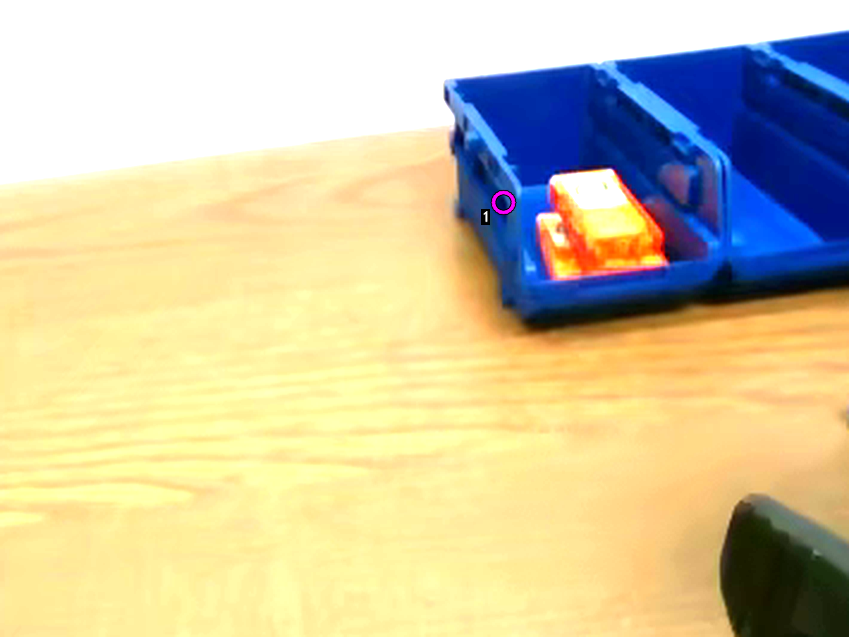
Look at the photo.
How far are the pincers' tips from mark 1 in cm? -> 30.8
